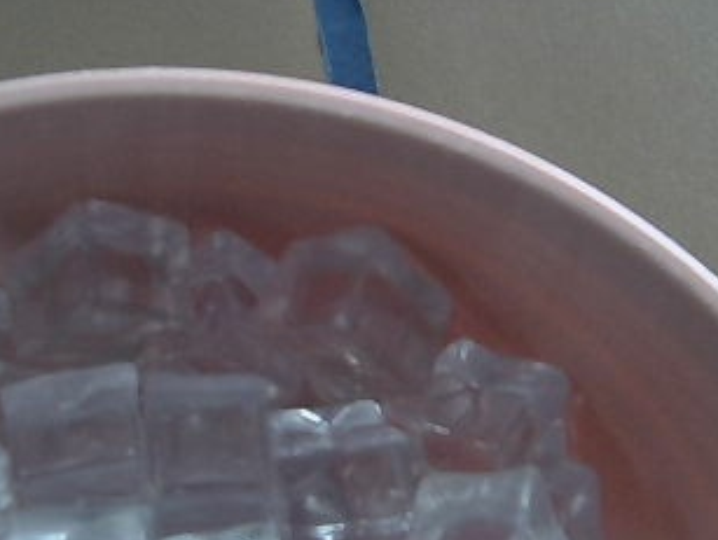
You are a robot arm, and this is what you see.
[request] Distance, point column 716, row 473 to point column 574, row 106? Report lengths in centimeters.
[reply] 10 cm
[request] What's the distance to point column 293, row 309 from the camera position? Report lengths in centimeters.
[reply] 18 cm
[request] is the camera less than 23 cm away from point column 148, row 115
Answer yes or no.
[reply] yes
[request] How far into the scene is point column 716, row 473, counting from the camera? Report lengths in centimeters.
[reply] 16 cm
